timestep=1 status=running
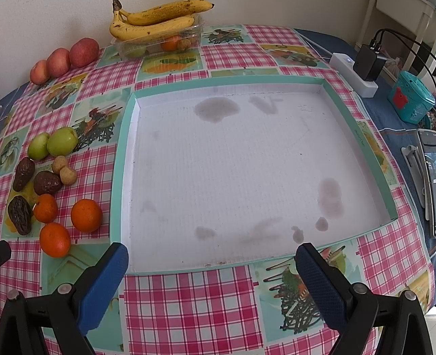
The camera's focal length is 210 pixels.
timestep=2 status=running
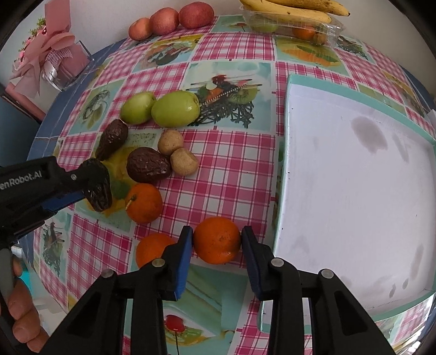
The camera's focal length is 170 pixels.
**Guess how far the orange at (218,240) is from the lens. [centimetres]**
about 10.7cm

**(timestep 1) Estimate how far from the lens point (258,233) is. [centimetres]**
about 18.5cm

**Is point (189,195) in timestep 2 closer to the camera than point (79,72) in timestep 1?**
yes

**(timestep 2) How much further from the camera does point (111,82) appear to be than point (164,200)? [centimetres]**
about 9.0cm

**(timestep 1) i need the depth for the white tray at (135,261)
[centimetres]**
about 17.3cm

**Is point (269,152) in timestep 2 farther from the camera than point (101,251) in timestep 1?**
no

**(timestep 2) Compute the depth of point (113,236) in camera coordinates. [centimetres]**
about 14.9cm

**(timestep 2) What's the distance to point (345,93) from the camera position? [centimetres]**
about 13.2cm

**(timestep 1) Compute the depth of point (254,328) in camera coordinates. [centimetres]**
about 14.2cm

